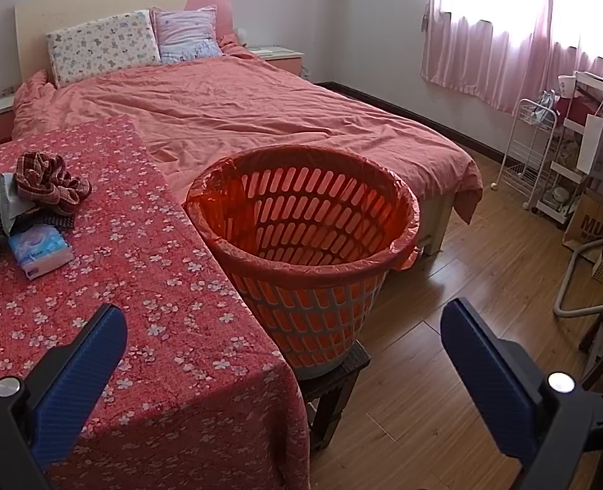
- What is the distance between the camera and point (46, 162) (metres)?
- About 0.336 m.
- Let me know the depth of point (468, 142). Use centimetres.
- About 243.8 cm.
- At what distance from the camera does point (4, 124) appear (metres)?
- About 1.514 m.
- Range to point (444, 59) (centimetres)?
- About 226.4 cm.
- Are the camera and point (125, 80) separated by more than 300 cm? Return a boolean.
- False
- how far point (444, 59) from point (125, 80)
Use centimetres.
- About 206.4 cm.
